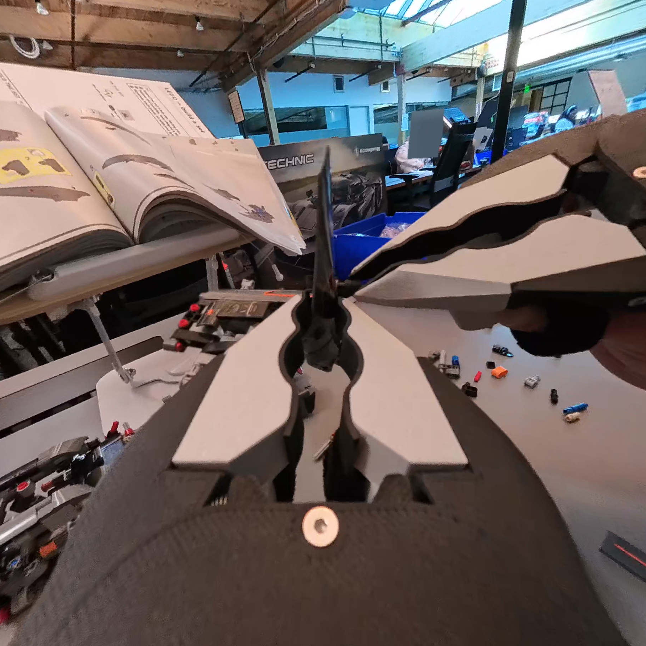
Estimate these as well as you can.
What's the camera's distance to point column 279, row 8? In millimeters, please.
4816

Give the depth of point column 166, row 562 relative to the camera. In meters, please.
0.044

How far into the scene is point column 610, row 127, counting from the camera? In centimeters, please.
12.1

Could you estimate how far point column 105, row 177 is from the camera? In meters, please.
0.277

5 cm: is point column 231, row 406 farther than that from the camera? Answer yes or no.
Yes.

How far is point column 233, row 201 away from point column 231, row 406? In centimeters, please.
37.2

